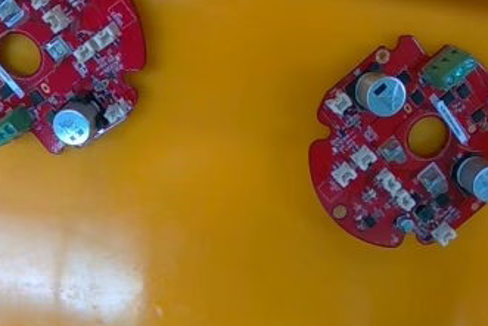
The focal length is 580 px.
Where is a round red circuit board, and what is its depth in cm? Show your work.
Location: (370, 179)
Edge pixels: (335, 220), (485, 70)
Apparent size = sqrt((485 - 335)**2 + (220 - 70)**2) = 212 px
True size ~ 9.0 cm
Depth = focal length * true size / apparent size = 580 * 9.0 / 212 = 24.6 cm
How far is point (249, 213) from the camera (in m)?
0.27
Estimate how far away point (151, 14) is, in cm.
23.8
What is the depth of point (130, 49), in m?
0.23
